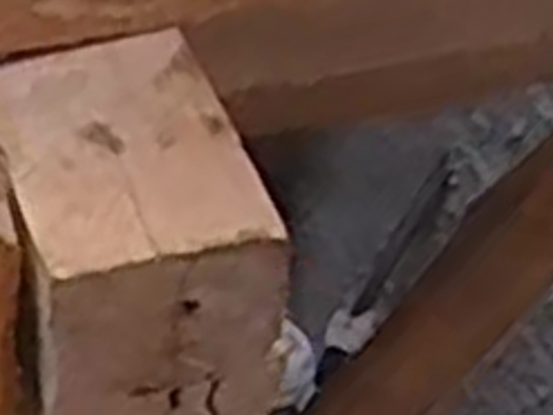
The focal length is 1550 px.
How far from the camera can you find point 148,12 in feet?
1.05

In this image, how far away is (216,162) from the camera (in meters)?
0.29

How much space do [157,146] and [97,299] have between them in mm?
34

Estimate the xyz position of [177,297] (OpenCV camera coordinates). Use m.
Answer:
(-0.018, 0.017, 0.288)

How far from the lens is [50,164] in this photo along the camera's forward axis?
0.29 m

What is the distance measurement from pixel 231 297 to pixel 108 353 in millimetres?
26

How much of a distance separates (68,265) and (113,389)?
39 mm

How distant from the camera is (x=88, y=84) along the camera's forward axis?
1.020 feet

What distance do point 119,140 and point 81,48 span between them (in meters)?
0.03

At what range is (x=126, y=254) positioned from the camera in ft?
0.91

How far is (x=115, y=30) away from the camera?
31.8cm

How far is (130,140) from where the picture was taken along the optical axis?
0.30 m

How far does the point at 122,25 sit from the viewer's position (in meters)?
0.32

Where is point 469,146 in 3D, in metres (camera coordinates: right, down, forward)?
(0.348, -0.109, 2.874)

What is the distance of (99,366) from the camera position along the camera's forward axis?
29.8cm

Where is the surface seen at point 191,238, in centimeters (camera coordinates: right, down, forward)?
(-1.5, 0.6, 28.2)
